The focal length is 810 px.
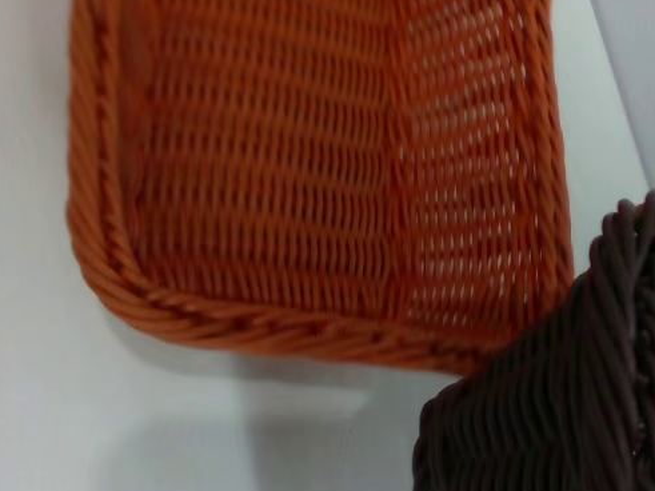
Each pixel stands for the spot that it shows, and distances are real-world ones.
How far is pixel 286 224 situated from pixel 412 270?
2.63 inches

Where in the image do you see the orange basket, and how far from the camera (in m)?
[319, 130], 0.382 m

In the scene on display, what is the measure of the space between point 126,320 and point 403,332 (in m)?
0.098

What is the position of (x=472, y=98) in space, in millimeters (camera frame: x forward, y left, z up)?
(383, -70, 71)

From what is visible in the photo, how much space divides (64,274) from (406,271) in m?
0.154

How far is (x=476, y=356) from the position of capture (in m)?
0.299

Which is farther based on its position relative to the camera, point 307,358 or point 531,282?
point 531,282

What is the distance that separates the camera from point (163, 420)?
32.4 cm

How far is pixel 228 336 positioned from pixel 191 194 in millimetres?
112

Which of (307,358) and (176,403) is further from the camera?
(176,403)

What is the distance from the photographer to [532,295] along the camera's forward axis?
0.335 m

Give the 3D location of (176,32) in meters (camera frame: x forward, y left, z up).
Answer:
(0.356, 0.066, 0.093)

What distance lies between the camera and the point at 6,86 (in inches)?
12.71

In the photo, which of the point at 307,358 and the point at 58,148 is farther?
the point at 58,148

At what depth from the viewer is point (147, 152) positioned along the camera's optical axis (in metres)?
0.339

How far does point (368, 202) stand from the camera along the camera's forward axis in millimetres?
388

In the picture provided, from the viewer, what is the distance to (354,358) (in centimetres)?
27.1

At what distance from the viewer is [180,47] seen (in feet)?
1.167
